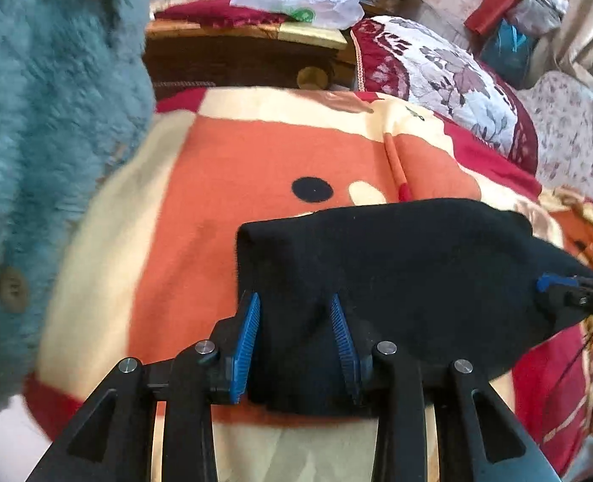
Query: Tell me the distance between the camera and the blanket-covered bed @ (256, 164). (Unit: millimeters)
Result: 208
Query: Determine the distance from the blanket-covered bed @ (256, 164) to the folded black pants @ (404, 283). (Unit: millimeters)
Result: 146
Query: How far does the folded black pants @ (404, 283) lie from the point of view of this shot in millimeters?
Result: 144
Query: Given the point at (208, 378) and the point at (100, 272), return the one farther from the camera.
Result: point at (100, 272)
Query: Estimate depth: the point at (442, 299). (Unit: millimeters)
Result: 141
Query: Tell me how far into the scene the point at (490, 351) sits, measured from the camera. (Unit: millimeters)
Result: 126
